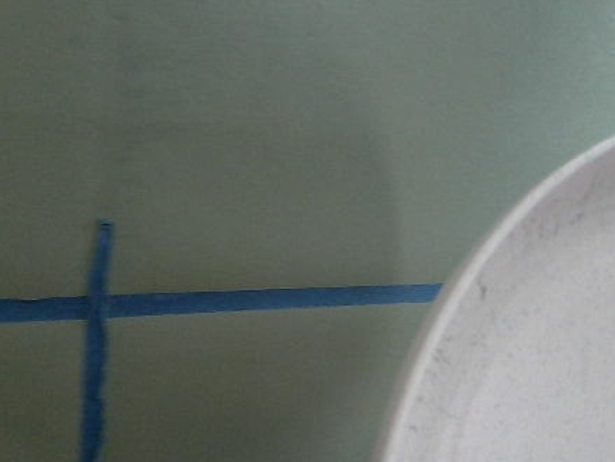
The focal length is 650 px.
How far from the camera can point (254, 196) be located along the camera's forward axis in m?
0.32

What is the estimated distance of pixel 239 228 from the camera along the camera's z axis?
1.037 ft

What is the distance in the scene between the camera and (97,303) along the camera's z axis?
0.29 m

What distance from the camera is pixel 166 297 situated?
0.983 feet

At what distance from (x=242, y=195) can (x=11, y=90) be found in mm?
110

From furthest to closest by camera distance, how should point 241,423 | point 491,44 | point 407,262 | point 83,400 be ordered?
point 491,44 > point 407,262 > point 241,423 > point 83,400

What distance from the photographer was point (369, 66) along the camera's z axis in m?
0.35

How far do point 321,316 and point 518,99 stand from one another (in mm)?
183

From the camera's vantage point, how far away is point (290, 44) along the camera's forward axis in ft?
1.10

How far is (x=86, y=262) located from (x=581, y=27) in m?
0.34

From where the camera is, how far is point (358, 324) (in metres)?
0.34

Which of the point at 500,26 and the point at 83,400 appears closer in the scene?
the point at 83,400

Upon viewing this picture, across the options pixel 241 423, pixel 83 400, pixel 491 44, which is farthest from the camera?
pixel 491 44

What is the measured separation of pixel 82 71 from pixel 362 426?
8.54 inches

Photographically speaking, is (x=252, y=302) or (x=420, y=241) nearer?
(x=252, y=302)

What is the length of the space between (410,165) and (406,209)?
0.081 ft

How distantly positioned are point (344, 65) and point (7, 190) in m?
0.18

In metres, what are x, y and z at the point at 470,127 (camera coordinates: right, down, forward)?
(0.094, -0.060, 0.378)

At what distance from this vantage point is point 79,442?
0.28 metres

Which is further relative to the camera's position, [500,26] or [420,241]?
[500,26]

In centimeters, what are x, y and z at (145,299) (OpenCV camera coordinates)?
(-7.3, 3.1, 29.6)

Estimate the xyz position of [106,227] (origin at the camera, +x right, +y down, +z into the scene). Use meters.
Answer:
(-0.089, -0.002, 0.290)

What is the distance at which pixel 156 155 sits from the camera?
0.991 ft
